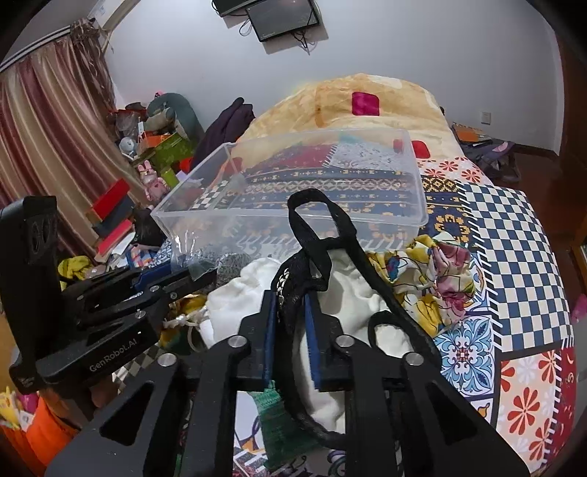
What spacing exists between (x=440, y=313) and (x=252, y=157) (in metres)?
0.314

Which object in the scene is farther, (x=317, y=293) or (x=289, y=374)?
(x=317, y=293)

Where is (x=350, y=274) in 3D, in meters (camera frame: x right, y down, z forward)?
(0.038, 0.019, 0.132)

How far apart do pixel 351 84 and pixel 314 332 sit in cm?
75.4

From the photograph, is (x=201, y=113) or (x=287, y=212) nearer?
(x=287, y=212)

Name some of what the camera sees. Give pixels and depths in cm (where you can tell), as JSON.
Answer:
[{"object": "black strappy garment", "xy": [312, 235]}, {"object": "clear plastic bin", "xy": [266, 215]}, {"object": "folded yellow blanket", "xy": [367, 106], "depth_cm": 55.5}, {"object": "white cloth", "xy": [352, 293], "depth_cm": 12.9}, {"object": "floral scrunchie", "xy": [429, 279], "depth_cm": 12.5}]

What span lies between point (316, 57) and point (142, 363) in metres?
1.607

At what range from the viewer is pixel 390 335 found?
12.7 cm

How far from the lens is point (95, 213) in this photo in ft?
2.820

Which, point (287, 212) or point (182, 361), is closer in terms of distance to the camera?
point (182, 361)

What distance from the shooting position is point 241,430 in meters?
0.121

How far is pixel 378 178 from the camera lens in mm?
274

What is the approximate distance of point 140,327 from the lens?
9.4 cm

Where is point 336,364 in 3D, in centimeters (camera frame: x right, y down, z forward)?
(1.8, 4.3, 7.1)

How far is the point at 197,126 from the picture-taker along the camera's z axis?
5.198 feet

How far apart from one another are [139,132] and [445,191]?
2.016 m

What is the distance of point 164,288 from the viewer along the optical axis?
13.3 cm

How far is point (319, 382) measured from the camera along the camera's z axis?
0.216 feet
